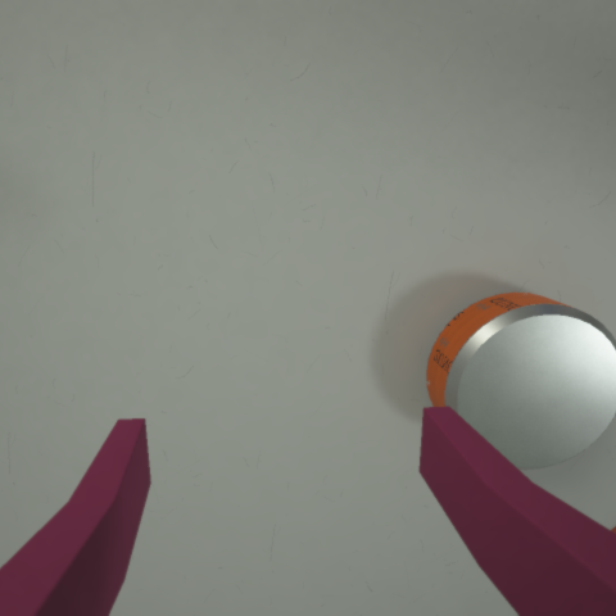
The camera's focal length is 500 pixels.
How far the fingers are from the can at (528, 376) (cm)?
Roughly 16.8 centimetres.
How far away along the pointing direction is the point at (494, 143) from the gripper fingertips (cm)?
Close to 14.6 centimetres.
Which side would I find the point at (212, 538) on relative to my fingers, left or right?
Left, that's it.
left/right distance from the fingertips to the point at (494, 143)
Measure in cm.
11.5 centimetres to the right.
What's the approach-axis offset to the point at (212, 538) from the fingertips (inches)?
That'd be 5.7 inches.
